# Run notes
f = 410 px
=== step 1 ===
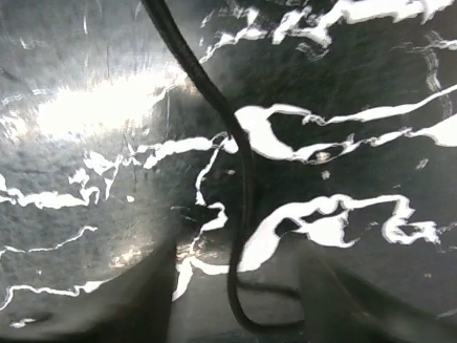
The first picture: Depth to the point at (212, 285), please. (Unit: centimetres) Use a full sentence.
The point at (212, 285) lies at roughly 16.8 cm from the camera.
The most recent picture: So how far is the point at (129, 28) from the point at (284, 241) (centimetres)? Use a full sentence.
The 3D distance between the point at (129, 28) and the point at (284, 241) comes to 9.6 cm.
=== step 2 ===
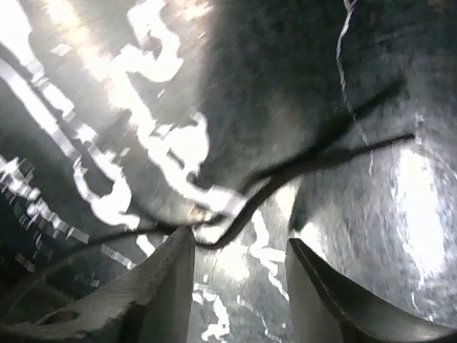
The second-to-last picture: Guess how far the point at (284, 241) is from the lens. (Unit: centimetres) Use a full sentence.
The camera's distance to the point at (284, 241) comes out to 16.2 cm.
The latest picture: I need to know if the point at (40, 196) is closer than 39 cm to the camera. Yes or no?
Yes
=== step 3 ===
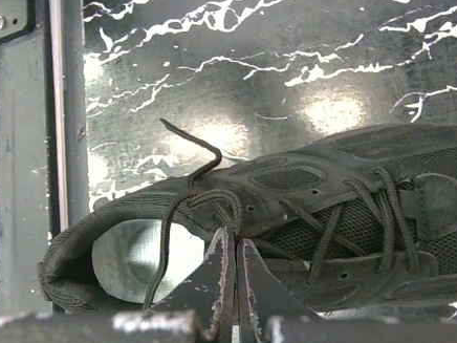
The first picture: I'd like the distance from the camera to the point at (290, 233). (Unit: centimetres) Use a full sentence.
The point at (290, 233) lies at roughly 16.1 cm from the camera.
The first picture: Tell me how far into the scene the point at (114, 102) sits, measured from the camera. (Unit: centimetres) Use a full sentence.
The point at (114, 102) has a depth from the camera of 14.7 cm.
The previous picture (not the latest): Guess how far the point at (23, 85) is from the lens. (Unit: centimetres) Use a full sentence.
Measured from the camera, the point at (23, 85) is 12.6 cm away.
